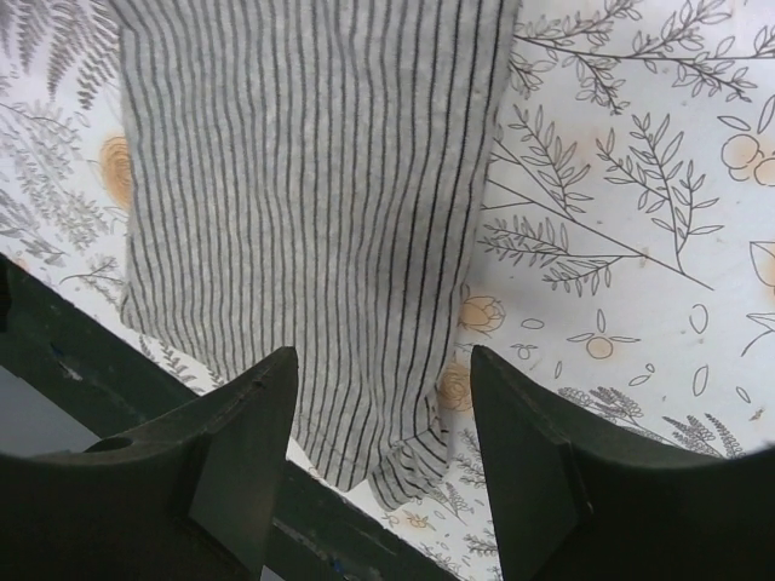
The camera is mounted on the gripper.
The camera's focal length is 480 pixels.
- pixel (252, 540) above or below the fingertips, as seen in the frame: Below
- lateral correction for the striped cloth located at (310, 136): Left
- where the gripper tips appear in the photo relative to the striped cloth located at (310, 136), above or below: Below
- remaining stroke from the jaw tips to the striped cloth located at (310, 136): 3.5 inches
